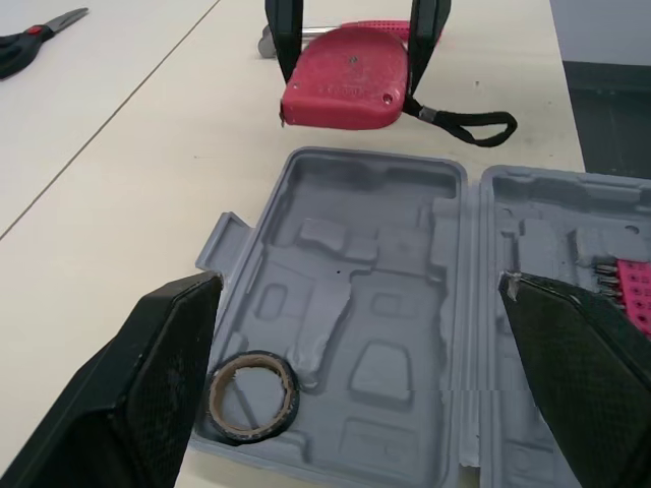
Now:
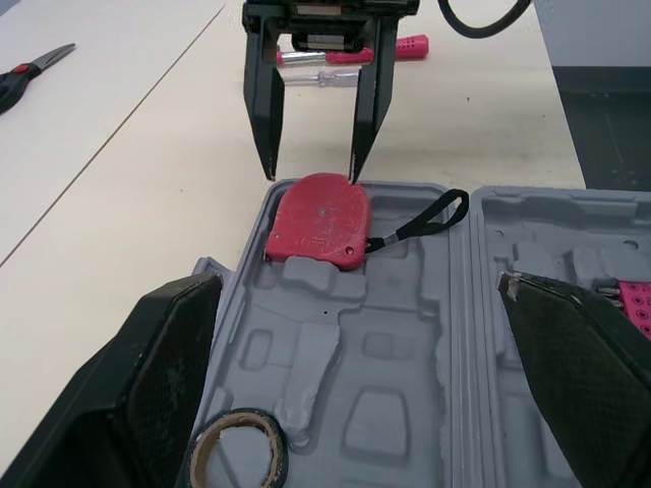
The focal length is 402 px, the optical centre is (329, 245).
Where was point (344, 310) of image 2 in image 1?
[356, 271]
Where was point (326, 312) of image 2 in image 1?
[338, 272]
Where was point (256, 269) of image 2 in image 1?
[274, 229]
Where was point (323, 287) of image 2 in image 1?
[338, 248]
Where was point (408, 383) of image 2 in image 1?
[412, 340]
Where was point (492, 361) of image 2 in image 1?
[493, 325]
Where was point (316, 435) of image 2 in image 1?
[325, 380]
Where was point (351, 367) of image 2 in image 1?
[360, 322]
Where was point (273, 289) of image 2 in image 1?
[289, 247]
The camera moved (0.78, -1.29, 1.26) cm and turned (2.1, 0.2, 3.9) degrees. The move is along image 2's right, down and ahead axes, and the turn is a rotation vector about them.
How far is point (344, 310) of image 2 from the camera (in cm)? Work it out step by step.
In image 1: (356, 271)
Lens distortion: small
Without the rotation = (356, 271) rotated by (-2.1, -0.2, -3.9) degrees = (357, 284)
Parallax in y = 284 - 310 = -26 px
Pixels from centre = 284 - 245 = 39 px
Depth = (focal length · move down - pixels from centre · move ahead) / parallax = (402 · (-1.29) - 39 · 1.26) / (-26) = (-518.58 - 49.14) / (-26) = -567.72 / (-26) = 21.8 cm
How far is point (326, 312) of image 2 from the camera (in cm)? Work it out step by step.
In image 1: (338, 272)
Lens distortion: small
Without the rotation = (338, 272) rotated by (-2.1, -0.2, -3.9) degrees = (339, 286)
Parallax in y = 286 - 312 = -26 px
Pixels from centre = 286 - 245 = 41 px
Depth = (focal length · move down - pixels from centre · move ahead) / parallax = (402 · (-1.29) - 41 · 1.26) / (-26) = (-518.58 - 51.66) / (-26) = -570.24 / (-26) = 21.9 cm
